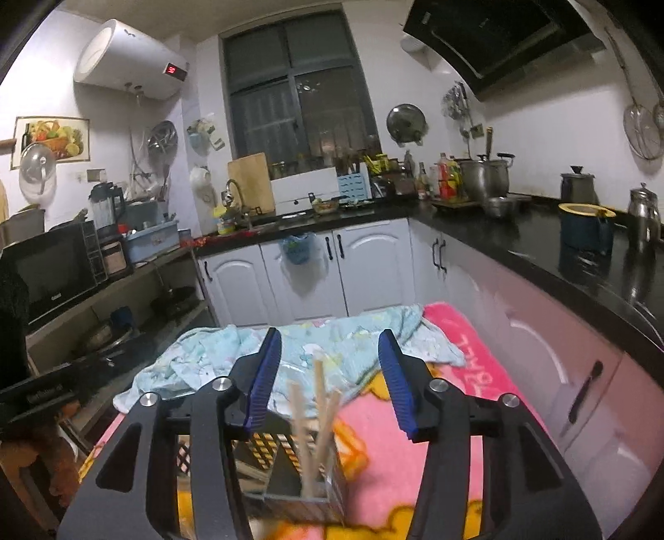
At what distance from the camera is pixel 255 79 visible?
1.649 meters

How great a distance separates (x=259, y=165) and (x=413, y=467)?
75.65 inches

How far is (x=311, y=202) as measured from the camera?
177.4 cm

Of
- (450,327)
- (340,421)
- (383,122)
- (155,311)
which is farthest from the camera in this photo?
(383,122)

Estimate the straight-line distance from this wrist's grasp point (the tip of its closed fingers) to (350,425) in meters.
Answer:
0.283

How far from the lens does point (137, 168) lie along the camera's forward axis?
1.244m

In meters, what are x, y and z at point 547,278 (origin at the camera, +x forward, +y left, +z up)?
(0.293, -0.345, -0.009)

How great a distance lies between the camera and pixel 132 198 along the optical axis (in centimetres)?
108.1

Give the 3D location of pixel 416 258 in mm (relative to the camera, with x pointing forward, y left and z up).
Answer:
(1301, -459, 72)

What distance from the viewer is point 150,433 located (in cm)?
4.8

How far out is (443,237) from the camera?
84.1 centimetres

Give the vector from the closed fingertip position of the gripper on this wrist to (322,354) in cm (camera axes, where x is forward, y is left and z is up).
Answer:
(34.3, 1.4, -12.1)

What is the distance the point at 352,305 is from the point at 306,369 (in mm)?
1032

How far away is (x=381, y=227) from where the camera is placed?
1.300m

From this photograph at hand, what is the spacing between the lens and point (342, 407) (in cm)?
37.3

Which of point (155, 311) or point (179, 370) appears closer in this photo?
point (179, 370)

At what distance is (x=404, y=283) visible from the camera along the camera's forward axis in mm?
1387

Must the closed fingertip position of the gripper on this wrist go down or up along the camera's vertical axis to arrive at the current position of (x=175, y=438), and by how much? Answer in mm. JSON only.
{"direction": "down", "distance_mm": 18}

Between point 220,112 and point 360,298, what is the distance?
5.868 ft

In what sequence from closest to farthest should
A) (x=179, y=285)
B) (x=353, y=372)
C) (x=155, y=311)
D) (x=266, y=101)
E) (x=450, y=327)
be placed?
(x=353, y=372) < (x=450, y=327) < (x=155, y=311) < (x=179, y=285) < (x=266, y=101)

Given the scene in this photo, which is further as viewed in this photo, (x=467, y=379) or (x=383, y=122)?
(x=383, y=122)

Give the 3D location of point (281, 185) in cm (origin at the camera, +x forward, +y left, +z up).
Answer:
(180.2, 36.1, 65.1)

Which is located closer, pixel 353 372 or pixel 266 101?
pixel 353 372

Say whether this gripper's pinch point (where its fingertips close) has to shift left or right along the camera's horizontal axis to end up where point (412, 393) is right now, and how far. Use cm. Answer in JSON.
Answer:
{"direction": "right", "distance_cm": 2.6}

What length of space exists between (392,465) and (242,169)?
1.939 metres

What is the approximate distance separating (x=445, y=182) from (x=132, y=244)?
67.15 inches

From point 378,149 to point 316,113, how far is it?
1.902ft
